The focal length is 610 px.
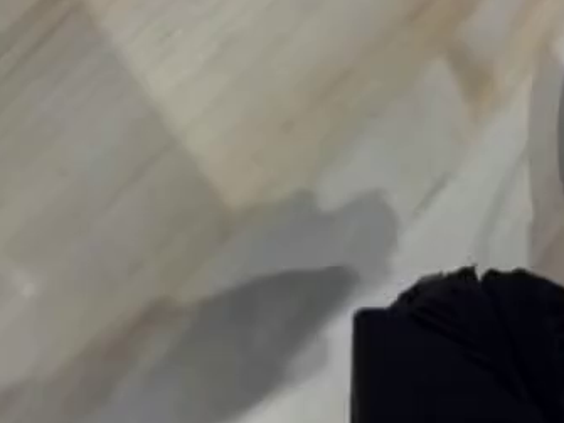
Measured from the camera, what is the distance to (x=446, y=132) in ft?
0.785

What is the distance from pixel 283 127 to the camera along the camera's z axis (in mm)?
192

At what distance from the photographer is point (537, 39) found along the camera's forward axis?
26.4 centimetres

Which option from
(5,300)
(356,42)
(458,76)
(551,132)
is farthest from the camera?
(551,132)

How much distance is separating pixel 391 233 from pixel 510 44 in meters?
0.097

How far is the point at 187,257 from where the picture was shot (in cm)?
18.3

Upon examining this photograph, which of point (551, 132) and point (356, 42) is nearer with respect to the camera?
point (356, 42)

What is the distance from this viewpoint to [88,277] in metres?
0.167

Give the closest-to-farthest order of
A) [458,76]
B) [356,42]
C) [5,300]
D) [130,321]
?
[5,300]
[130,321]
[356,42]
[458,76]

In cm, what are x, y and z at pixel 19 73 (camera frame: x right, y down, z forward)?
(-5.8, -3.1, 14.4)

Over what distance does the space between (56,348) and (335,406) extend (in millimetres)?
115

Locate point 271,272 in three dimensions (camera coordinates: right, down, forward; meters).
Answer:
(-0.003, 0.020, 0.203)

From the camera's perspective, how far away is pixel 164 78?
0.542 ft

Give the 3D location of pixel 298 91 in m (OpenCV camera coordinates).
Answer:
(0.006, -0.037, 0.192)

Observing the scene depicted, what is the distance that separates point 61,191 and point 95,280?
26 mm

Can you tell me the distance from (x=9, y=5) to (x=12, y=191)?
0.041 m

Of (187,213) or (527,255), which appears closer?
(187,213)

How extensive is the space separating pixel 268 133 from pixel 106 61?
0.053 metres

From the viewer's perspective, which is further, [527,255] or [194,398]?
[527,255]

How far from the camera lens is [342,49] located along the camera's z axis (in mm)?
199

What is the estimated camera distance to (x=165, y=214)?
17.5 centimetres

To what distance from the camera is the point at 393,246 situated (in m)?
0.237

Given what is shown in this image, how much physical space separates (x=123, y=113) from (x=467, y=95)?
0.465 ft
